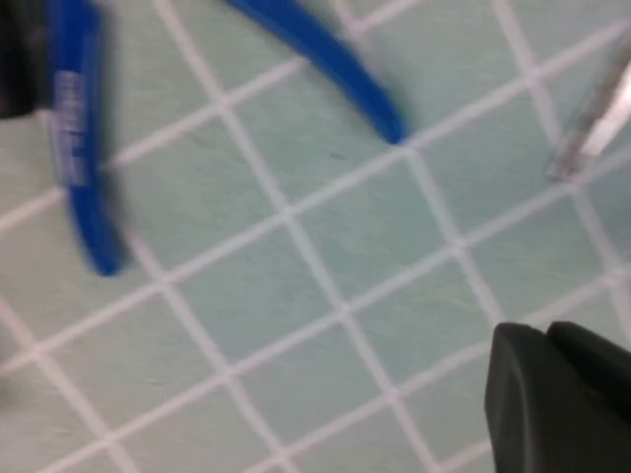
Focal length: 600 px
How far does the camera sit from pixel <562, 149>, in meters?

Around 0.210 meters.

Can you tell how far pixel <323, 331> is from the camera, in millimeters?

Around 214 millimeters.

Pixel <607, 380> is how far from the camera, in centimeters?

Around 9.0 centimeters.

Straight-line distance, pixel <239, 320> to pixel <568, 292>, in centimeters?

Around 12.2 centimeters.

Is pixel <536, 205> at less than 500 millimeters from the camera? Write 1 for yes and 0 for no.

1

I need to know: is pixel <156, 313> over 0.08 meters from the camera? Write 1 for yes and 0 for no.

1

